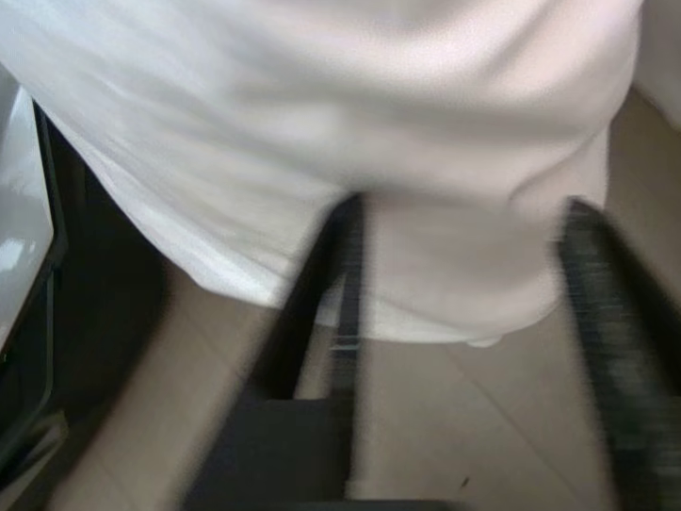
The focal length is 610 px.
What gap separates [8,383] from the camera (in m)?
0.54

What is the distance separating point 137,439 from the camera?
0.77m

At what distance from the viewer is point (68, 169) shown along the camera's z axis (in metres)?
0.53

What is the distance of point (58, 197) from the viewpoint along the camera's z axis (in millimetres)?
520

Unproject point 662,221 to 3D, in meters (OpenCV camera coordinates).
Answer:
(0.329, -0.035, 0.579)

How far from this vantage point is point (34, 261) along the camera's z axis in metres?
0.52

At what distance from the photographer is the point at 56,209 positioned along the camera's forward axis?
520mm

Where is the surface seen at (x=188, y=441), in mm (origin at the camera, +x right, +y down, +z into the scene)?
(-175, 219, 743)

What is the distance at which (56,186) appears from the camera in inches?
20.35

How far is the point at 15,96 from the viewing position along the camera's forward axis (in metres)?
0.52

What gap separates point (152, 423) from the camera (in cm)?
76.3
